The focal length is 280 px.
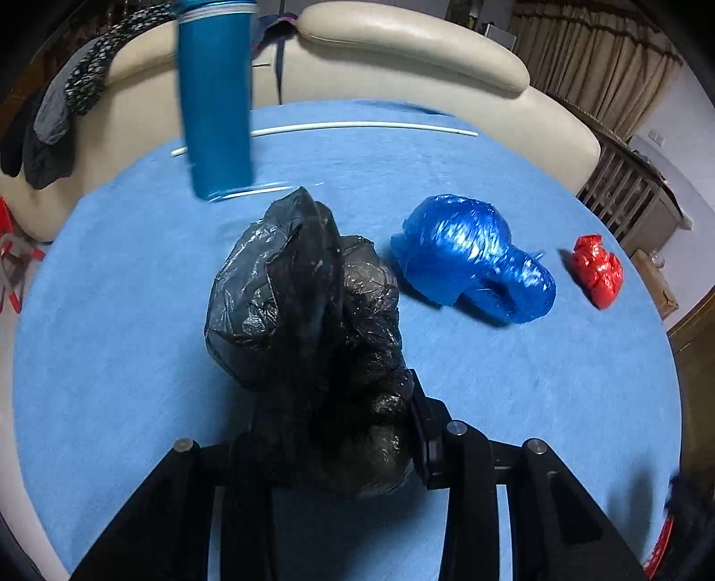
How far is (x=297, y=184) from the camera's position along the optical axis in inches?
9.28

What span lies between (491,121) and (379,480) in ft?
2.32

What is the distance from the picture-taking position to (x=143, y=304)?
0.14 metres

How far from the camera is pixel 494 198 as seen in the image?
0.29m

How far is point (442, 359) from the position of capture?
0.509 ft

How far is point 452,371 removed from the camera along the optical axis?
0.497ft

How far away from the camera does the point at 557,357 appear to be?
0.17m

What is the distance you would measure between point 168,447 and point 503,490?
0.586 feet

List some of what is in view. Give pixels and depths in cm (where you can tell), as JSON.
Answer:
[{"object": "thin white rod", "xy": [357, 124], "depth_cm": 35.4}, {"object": "crumpled black plastic bag", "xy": [304, 313], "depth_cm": 7.5}, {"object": "round blue table", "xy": [111, 335]}, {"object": "small red bag", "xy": [599, 267]}, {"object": "cream sofa", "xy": [402, 48]}, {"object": "tall teal bottle", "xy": [214, 103], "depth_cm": 14.5}]

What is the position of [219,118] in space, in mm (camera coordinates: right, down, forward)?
(-108, -147, 158)

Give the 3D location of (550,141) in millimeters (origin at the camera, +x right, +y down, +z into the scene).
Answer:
(501, -428, 482)

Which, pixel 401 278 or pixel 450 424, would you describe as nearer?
pixel 450 424

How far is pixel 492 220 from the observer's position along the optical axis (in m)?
0.13

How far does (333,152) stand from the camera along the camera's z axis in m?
0.29

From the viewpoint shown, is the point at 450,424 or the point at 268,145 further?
the point at 268,145

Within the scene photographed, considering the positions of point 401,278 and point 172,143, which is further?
point 172,143

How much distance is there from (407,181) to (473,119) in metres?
0.43

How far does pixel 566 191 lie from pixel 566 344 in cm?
46.5
